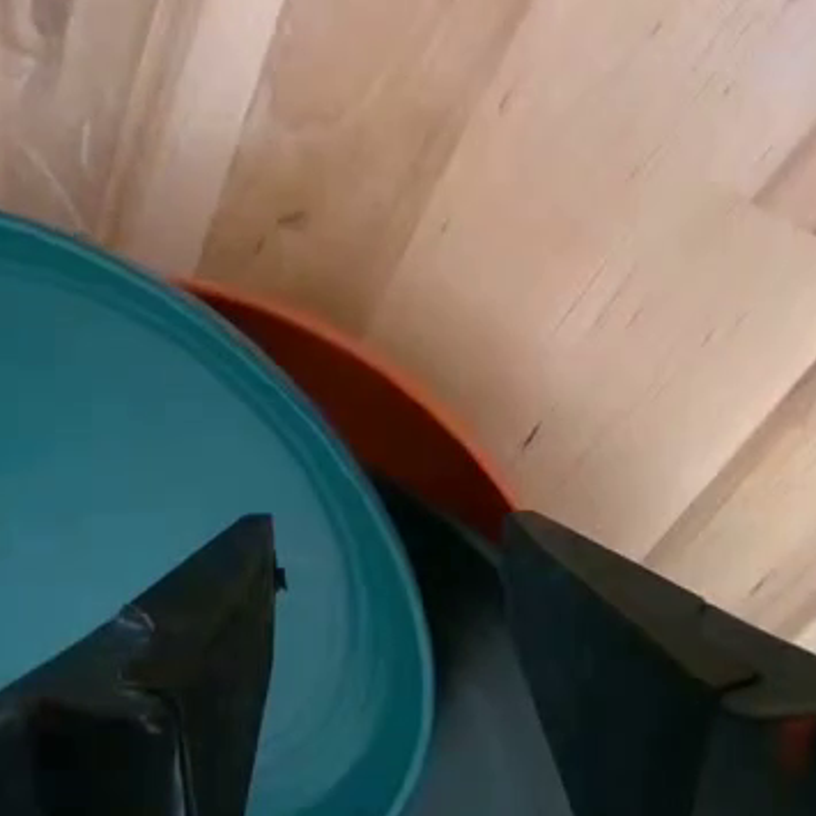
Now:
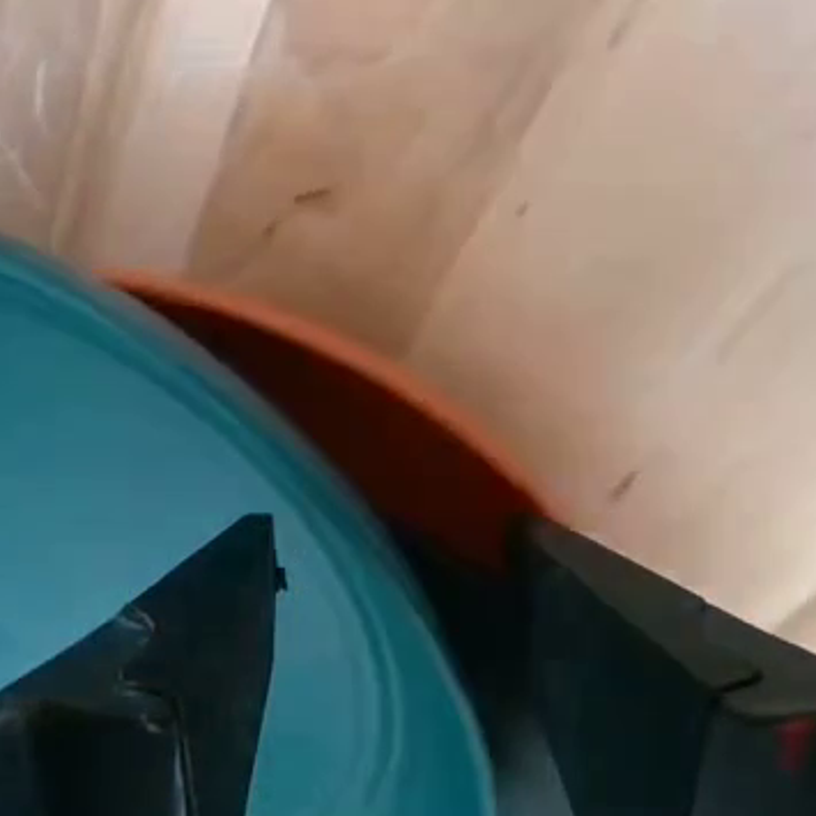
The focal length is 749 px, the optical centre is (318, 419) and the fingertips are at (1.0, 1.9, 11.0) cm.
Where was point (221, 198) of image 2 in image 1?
[223, 220]
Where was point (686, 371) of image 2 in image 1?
[569, 345]
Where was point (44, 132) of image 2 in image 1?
[88, 174]
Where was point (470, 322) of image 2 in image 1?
[412, 310]
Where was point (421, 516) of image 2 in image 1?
[392, 467]
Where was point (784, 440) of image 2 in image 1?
[644, 394]
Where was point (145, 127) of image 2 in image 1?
[166, 169]
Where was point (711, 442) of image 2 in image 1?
[592, 397]
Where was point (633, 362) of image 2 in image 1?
[531, 338]
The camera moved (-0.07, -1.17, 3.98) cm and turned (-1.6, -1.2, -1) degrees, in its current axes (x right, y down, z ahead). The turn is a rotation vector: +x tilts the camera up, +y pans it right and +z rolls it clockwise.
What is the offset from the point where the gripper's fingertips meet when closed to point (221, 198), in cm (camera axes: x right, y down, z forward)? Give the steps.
Match in image 1: (223, 220)
Lens distortion: small
Corrected for the turn = (223, 220) rotated by (1.6, 1.2, 1) degrees = (242, 196)
Parallax in x = 242 − 221 = 21 px
Pixels from centre = 242 − 318 = -76 px
Depth = (focal length × move right − pixels from centre × move ahead) ÷ parallax = (749 × (-0.07) − (-76) × 3.98) ÷ 21 = (-52.43 − (-302.48)) ÷ 21 = 250.05 ÷ 21 = 11.9 cm
Right of the camera = (x − centre x) × depth ÷ focal length = (221 − 318) × 11.9 ÷ 749 = -1.5 cm
Down from the camera = (y − centre y) × depth ÷ focal length = (198 − 419) × 11.9 ÷ 749 = -3.5 cm
Offset = (right, down, depth) − fingertips = (-1.5, -3.5, 11.9) − (1.0, 1.9, 11.0) = (-2.5, -5.4, 0.9) cm
Would closing now pinch that exact spot? no
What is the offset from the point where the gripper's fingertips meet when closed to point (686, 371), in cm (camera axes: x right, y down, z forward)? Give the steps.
Match in image 1: (569, 345)
Lens distortion: small
Corrected for the turn = (569, 345) rotated by (1.6, 1.2, 1) degrees = (589, 328)
Parallax in x = 589 − 686 = -97 px
Pixels from centre = 589 − 318 = 271 px
Depth = (focal length × move right − pixels from centre × move ahead) ÷ parallax = (749 × (-0.07) − 271 × 3.98) ÷ (-97) = (-52.43 − 1078.58) ÷ (-97) = -1131.01 ÷ (-97) = 11.7 cm
Right of the camera = (x − centre x) × depth ÷ focal length = (686 − 318) × 11.7 ÷ 749 = 5.7 cm
Down from the camera = (y − centre y) × depth ÷ focal length = (371 − 419) × 11.7 ÷ 749 = -0.7 cm
Offset = (right, down, depth) − fingertips = (5.7, -0.7, 11.7) − (1.0, 1.9, 11.0) = (4.7, -2.6, 0.7) cm
Would closing now pinch that exact spot? no
